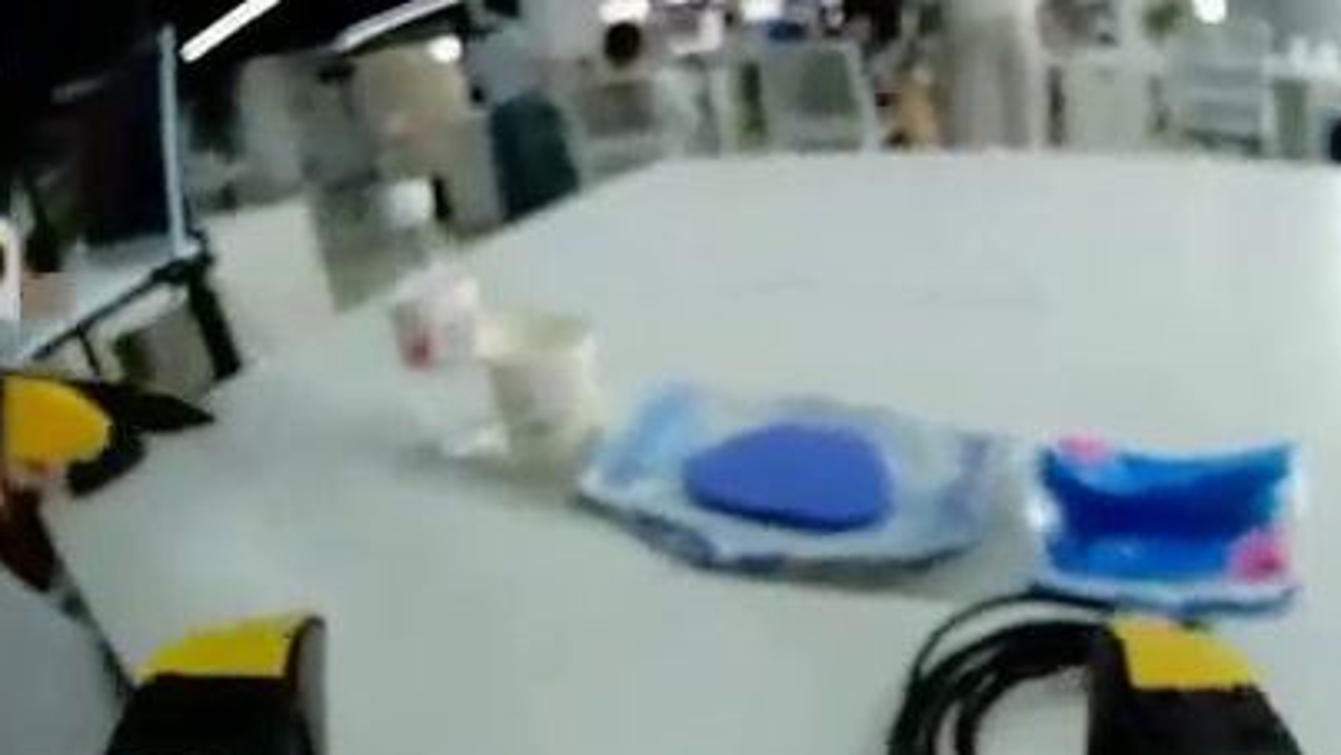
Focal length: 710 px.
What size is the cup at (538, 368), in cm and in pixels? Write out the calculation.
Real span ≈ 8.8 cm
Edges: (533, 314), (548, 459)
Span in the image = √((548 - 533)² + (459 - 314)²) = 146 px
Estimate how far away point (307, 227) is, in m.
1.989
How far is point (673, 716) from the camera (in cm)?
23.7
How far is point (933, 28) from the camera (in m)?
2.431
